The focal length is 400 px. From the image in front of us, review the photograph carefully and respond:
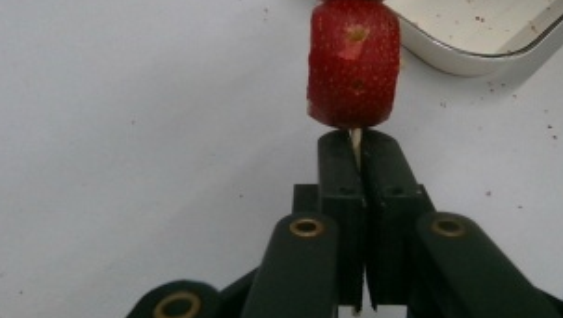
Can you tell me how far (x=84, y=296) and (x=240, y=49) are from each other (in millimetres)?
106

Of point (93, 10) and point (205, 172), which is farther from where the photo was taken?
point (93, 10)

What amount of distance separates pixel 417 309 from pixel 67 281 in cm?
10.4

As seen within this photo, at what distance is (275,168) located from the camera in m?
0.143

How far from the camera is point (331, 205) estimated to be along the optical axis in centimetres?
7.6

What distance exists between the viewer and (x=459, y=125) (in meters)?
0.150

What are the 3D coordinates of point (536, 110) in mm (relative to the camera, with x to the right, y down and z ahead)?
(102, -19, 153)

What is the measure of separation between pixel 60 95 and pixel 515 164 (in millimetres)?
174

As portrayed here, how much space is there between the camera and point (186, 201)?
13.8 centimetres

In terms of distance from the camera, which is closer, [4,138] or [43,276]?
[43,276]

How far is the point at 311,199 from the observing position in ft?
0.283

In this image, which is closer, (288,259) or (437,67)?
(288,259)

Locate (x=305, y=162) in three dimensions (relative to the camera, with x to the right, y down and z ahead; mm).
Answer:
(9, 1, 144)

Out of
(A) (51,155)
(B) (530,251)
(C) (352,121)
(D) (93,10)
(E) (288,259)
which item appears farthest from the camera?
(D) (93,10)

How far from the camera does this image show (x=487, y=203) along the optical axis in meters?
0.134

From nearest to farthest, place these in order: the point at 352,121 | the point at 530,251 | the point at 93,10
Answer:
the point at 352,121 < the point at 530,251 < the point at 93,10

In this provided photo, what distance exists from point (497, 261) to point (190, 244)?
95 mm

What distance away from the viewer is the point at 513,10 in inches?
7.00

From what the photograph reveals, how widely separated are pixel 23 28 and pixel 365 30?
168mm

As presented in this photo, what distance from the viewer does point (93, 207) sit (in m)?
0.138

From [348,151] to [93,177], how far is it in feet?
0.315

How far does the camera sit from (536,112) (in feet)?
0.501

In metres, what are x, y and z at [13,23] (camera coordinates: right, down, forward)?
(-0.116, -0.059, 0.181)
